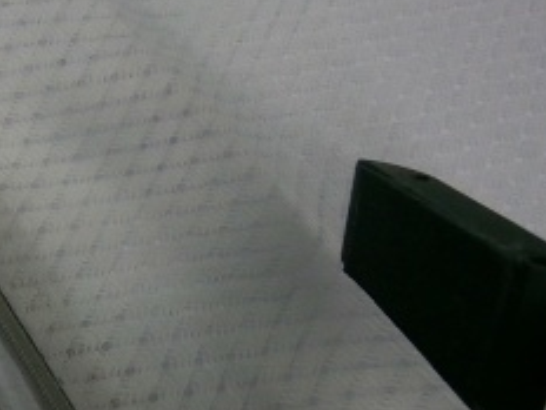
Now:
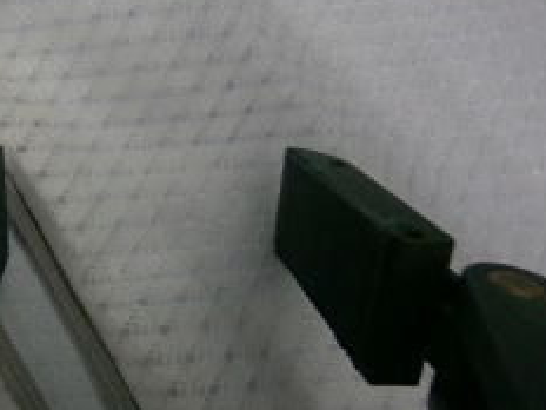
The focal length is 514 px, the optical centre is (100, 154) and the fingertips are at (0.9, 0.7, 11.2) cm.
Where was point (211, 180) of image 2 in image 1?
[147, 206]
